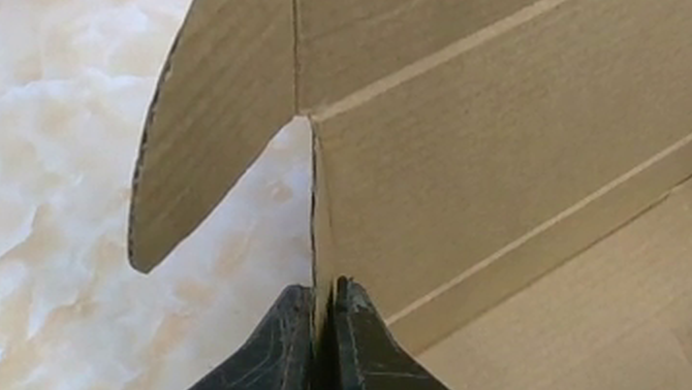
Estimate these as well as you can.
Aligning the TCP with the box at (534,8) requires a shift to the right.
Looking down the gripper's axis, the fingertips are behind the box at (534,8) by 3.3cm.
